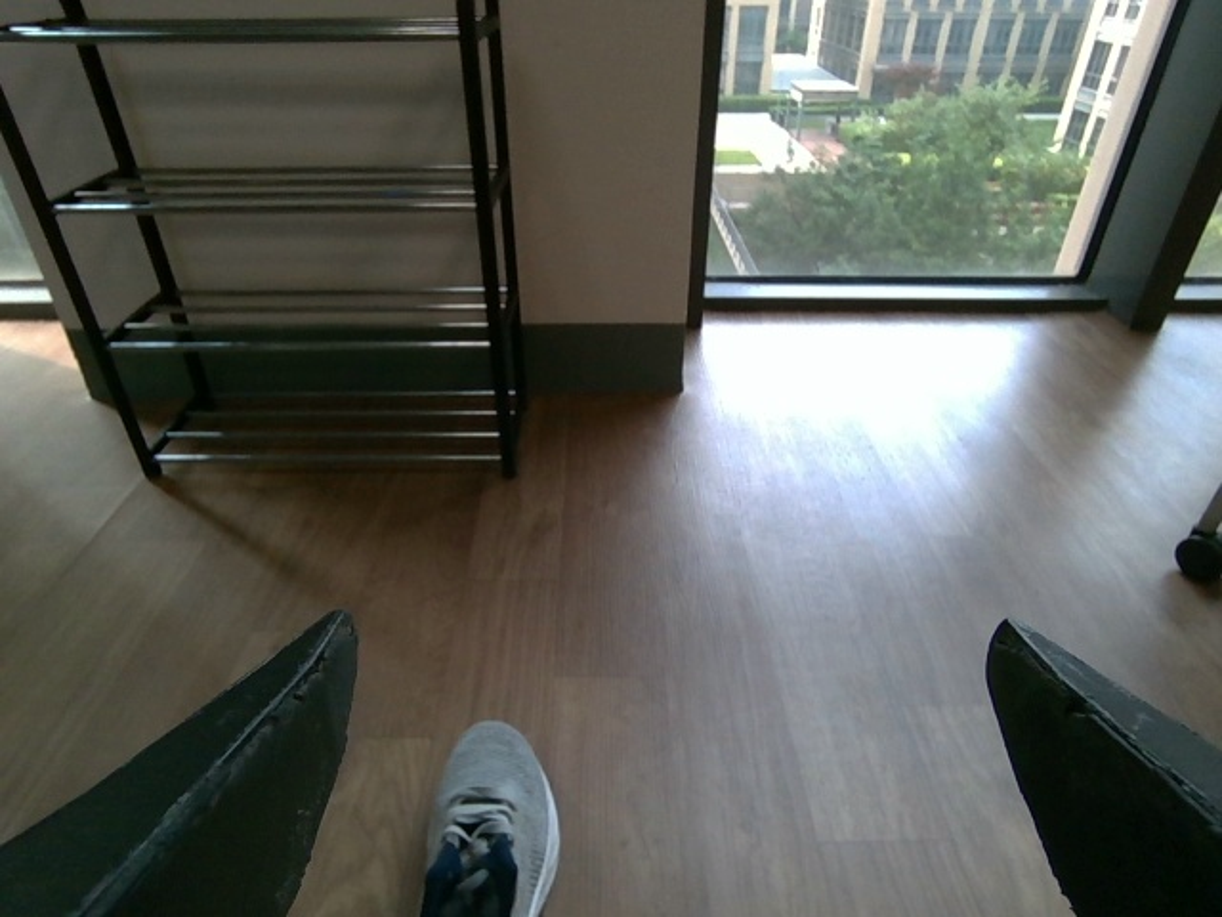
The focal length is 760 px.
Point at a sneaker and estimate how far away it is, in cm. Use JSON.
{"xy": [491, 831], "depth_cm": 55.9}
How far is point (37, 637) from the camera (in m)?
0.77
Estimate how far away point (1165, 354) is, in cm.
139.9
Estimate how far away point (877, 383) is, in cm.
129.3
